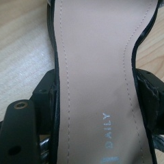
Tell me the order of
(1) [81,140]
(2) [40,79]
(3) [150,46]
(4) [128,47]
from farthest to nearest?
(3) [150,46], (2) [40,79], (4) [128,47], (1) [81,140]

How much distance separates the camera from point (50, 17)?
9.7cm

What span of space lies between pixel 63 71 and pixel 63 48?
1.5 centimetres

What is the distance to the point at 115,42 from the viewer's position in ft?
0.32

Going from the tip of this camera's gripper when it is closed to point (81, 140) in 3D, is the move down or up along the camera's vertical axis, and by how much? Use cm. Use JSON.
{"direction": "down", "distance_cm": 3.5}

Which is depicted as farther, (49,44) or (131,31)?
(49,44)

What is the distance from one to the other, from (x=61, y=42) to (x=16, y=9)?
2.37 inches

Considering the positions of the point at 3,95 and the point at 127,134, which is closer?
the point at 127,134

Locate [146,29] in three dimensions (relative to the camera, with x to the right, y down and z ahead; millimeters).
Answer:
(45, -37, 100)

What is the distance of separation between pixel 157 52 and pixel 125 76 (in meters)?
0.08

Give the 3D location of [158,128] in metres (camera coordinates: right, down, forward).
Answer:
(0.040, 0.024, 0.075)

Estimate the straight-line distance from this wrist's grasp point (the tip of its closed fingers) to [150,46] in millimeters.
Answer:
74

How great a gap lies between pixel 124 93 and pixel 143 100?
0.037 ft

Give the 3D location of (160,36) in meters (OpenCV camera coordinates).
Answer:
(0.079, -0.046, 0.146)

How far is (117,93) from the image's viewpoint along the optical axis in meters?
0.09

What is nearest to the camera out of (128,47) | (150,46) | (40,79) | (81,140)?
(81,140)

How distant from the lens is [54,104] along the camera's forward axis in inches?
3.18

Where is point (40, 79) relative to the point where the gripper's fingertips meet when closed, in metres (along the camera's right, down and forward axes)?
(-0.042, 0.002, 0.010)

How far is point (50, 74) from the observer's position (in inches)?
3.72

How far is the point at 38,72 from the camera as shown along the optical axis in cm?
11.8

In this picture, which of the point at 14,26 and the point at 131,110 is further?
the point at 14,26

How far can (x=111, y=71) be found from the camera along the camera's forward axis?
3.56 inches

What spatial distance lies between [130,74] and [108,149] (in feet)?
0.15

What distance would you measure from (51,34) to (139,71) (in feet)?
0.20

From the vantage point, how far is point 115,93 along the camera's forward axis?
8.6cm

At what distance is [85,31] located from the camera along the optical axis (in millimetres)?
97

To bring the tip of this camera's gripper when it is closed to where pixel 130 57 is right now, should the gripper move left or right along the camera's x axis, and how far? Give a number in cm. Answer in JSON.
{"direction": "right", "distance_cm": 2.2}
